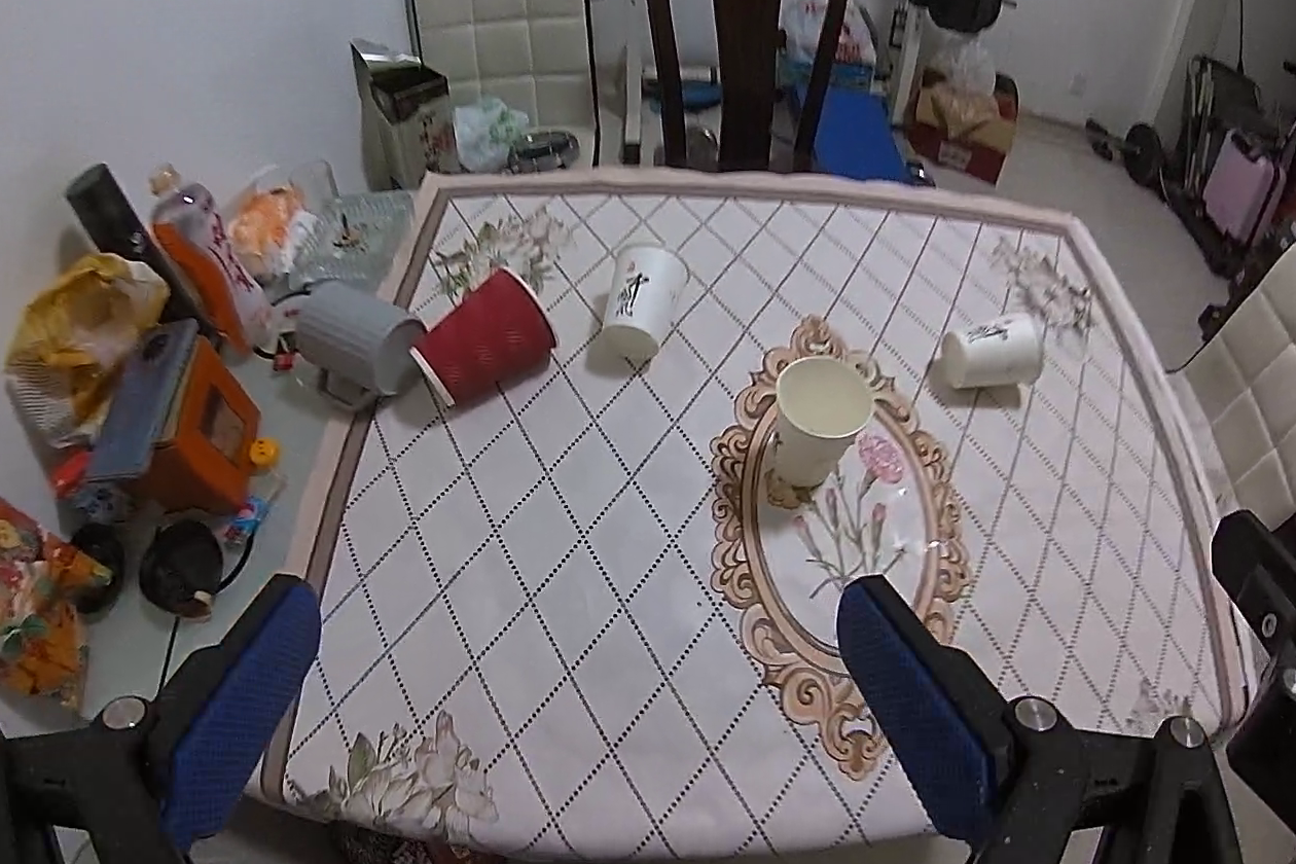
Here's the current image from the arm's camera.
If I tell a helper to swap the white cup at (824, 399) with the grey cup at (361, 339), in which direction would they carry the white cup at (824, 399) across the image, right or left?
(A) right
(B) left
(B)
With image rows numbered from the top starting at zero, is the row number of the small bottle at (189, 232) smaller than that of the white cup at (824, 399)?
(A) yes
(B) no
(A)
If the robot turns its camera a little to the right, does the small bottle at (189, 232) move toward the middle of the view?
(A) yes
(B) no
(B)
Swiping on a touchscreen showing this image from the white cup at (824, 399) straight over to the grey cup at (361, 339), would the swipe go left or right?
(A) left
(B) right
(A)
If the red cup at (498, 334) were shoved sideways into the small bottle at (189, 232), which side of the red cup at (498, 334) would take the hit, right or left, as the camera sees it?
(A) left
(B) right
(A)
